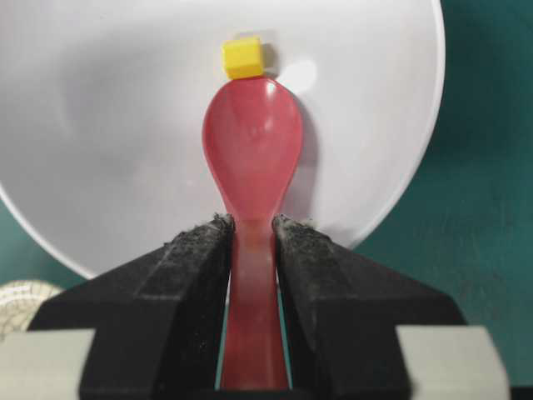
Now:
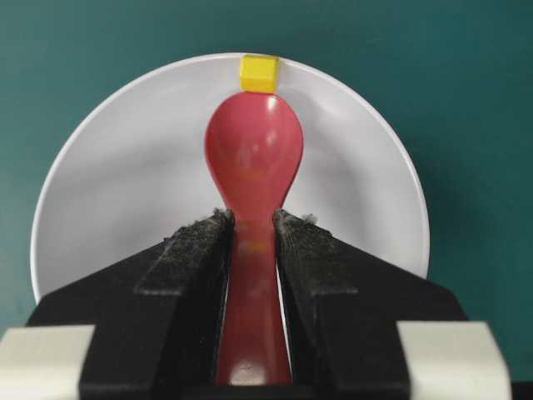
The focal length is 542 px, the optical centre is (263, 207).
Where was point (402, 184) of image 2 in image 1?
[415, 13]
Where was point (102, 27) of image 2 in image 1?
out of view
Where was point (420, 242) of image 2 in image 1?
[429, 88]
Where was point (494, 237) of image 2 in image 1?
[519, 80]
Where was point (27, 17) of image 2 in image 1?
out of view
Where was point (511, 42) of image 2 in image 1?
out of view
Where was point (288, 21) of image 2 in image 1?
out of view
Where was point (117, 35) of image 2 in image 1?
out of view
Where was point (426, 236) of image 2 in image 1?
[438, 81]
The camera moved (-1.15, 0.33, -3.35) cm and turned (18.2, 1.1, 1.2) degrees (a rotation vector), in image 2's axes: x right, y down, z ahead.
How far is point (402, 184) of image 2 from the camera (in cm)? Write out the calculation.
Match in image 1: (415, 13)
Lens distortion: small
Corrected for the turn = (415, 13) rotated by (-18.2, -1.1, -1.2) degrees = (393, 191)
Parallax in x = 393 - 402 = -9 px, too small to triangulate
Depth ~ 21.8 cm
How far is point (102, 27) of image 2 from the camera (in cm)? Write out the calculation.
Match in image 1: out of view, so can't triangulate
Depth ~ 32.4 cm
